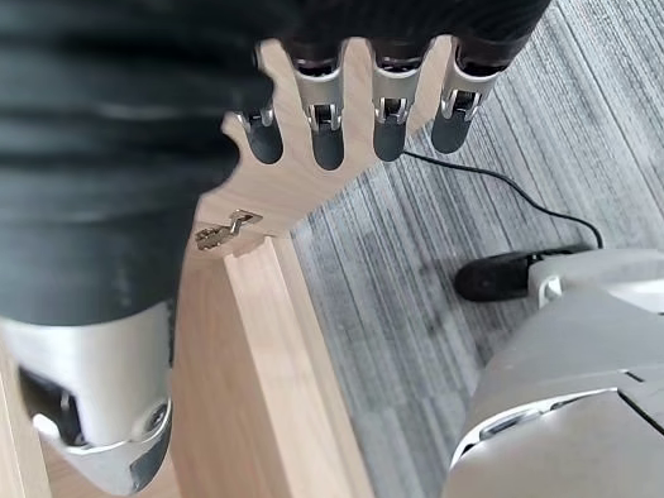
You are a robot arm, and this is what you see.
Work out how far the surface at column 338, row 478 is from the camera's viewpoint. It's 23.6 inches away.
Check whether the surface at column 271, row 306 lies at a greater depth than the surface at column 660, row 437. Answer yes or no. yes
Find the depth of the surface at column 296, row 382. The depth is 24.9 inches.
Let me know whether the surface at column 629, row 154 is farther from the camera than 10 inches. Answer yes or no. yes
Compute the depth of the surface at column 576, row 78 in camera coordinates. Estimated at 22.2 inches.
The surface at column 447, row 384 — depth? 24.3 inches.
